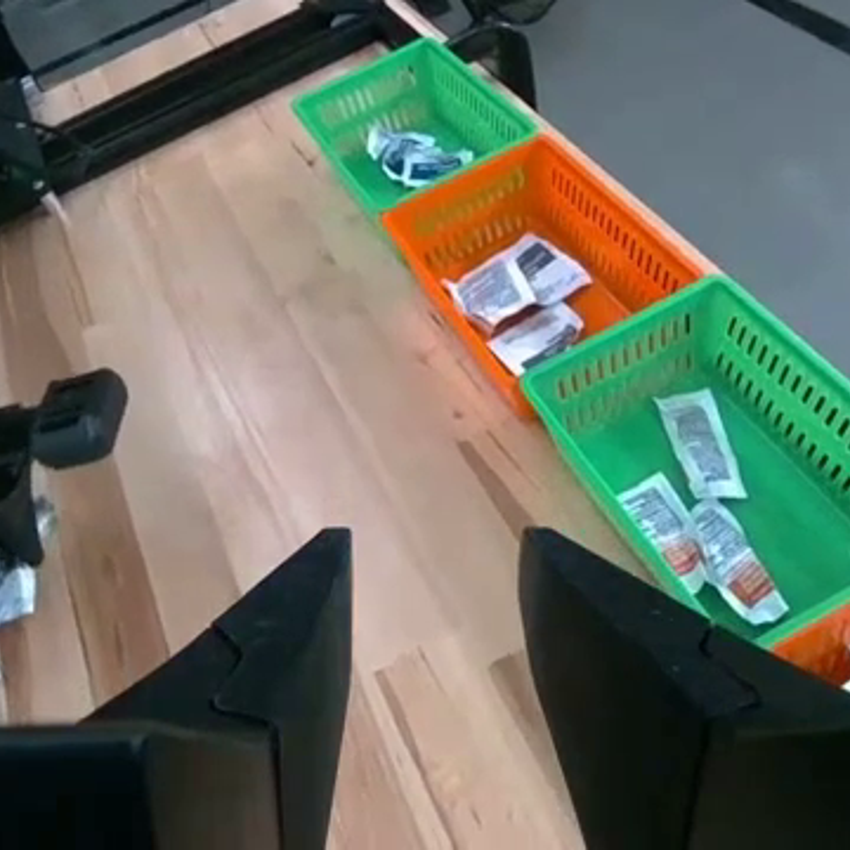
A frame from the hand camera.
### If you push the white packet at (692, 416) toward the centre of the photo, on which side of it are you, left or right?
right

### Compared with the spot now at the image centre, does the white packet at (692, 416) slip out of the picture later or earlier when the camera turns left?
earlier

